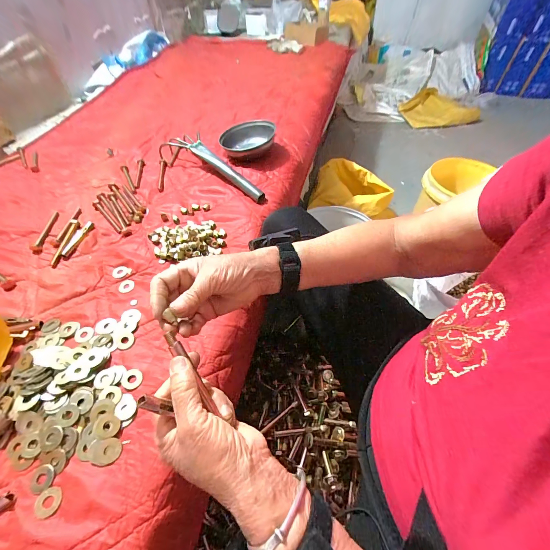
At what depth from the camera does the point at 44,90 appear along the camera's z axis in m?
0.838

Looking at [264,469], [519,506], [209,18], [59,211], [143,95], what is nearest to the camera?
[519,506]

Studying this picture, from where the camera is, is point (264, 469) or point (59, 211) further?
point (59, 211)

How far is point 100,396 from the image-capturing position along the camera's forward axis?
13.36 inches

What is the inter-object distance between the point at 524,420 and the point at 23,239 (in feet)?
2.405

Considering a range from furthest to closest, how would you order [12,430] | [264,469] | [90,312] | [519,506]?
[90,312] → [12,430] → [264,469] → [519,506]

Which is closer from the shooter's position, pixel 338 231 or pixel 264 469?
pixel 264 469

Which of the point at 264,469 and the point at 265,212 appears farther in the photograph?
the point at 265,212

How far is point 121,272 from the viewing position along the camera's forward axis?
46.3cm

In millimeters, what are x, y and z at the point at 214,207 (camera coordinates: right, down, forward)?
(-125, -141, 571)

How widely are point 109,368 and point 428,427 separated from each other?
37.3cm

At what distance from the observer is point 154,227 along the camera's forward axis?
1.755ft

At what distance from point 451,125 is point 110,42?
2.069m

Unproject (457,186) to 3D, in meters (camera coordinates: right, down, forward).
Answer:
(0.688, -0.334, 1.038)

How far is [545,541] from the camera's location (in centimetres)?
14.8

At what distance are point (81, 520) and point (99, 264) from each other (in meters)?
0.353

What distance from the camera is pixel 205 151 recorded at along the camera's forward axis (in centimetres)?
61.3

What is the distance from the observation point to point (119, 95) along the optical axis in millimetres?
971

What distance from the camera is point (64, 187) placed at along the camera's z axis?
62.4cm

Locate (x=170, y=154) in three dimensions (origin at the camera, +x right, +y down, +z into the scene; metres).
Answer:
(-0.258, -0.297, 0.681)

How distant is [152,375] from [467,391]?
0.346 meters

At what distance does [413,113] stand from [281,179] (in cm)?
194.4

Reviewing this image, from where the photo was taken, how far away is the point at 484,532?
0.177 m
